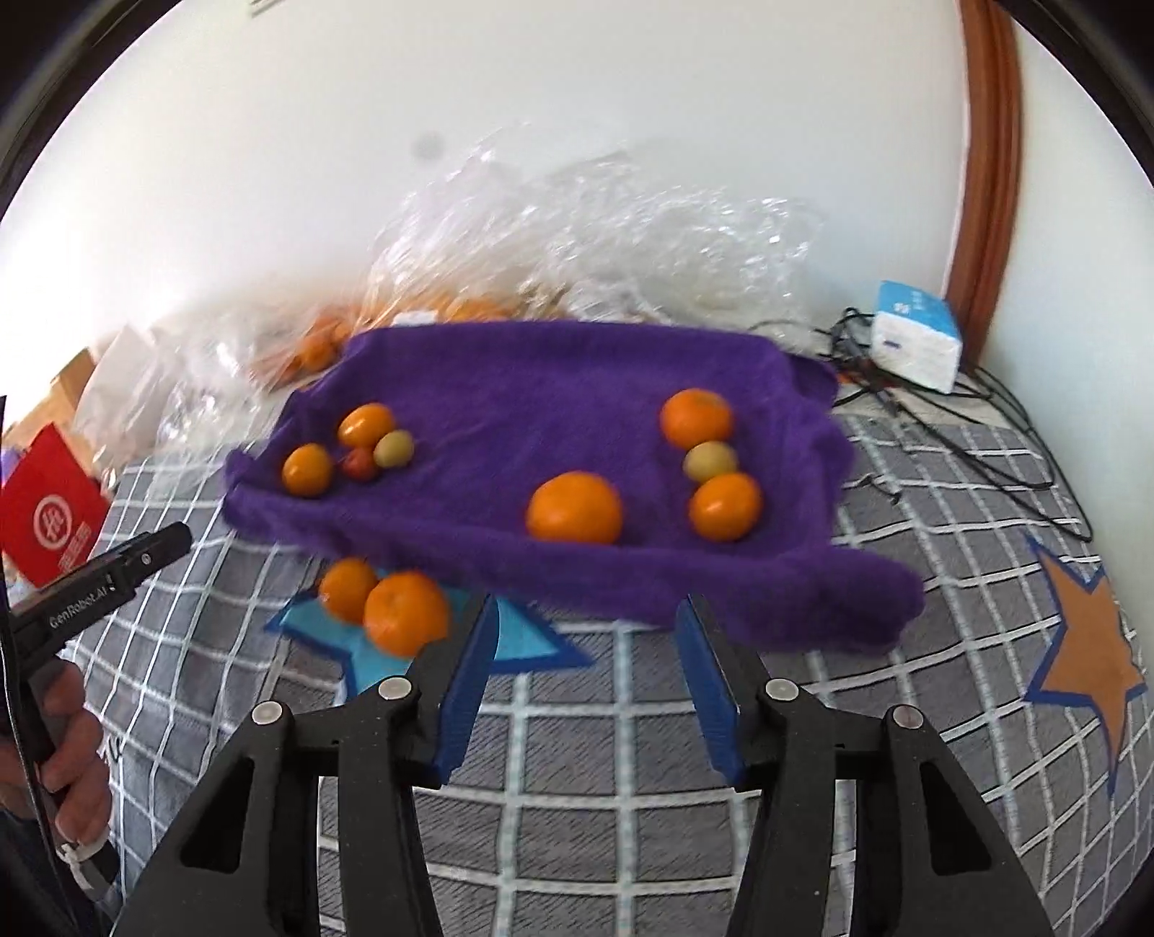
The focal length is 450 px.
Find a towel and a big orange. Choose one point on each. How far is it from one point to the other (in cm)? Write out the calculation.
Towel: at (549, 376), depth ≈ 32.5 cm
Big orange: at (575, 507), depth ≈ 19.1 cm
Difference across the image ≈ 9.5 cm
Depth difference = 32.5 - 19.1 = 13.4 cm
Straight-line distance = √(difference across the image² + depth difference²) = √(9.5² + 13.4²) = 16.4 cm
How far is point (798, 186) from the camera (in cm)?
34.4
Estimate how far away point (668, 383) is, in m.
0.307
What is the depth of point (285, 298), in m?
0.433
